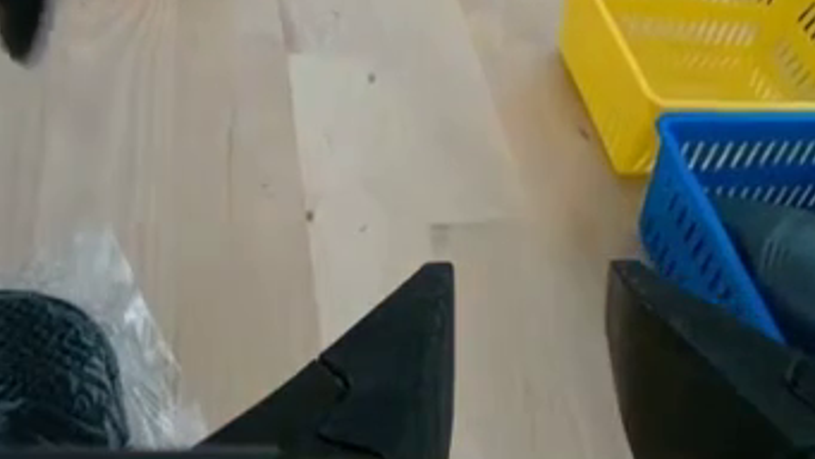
Taken left-right from the claw, the blue plastic bin at (766, 156) is located 119 mm to the right.
The side of the gripper that the yellow bin at (701, 32) is on is the right.
In the gripper's forward direction, the gap from the tips to the blue plastic bin at (766, 156) measures 206 mm.
The fingertips would draw even with the yellow bin at (701, 32) after a forward move of 320 mm.
